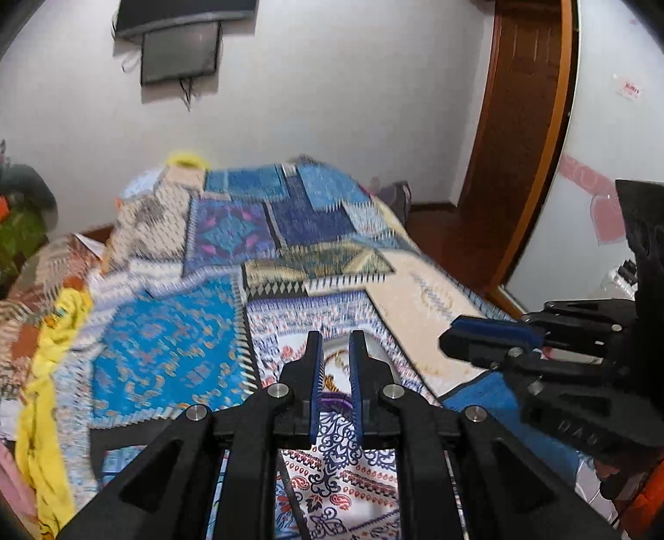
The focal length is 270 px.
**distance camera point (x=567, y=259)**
roughly 0.808 m

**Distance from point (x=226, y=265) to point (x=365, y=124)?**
roughly 1.432 m

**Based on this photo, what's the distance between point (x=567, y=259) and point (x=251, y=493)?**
roughly 1.276 m

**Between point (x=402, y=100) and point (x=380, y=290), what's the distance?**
roughly 1.624 m

